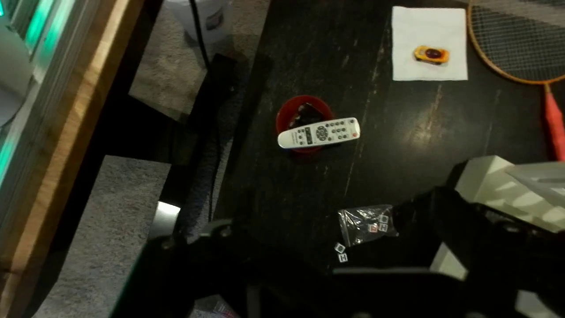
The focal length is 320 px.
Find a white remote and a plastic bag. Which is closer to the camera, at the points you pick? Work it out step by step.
White remote: at (336, 130), depth ≈ 62.8 cm
Plastic bag: at (365, 222), depth ≈ 70.3 cm
Comparison: 62.8 < 70.3
Answer: white remote
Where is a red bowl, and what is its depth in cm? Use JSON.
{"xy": [287, 114], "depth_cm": 66.0}
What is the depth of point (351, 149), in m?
0.71
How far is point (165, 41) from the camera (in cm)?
113.4
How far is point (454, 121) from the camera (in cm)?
70.5
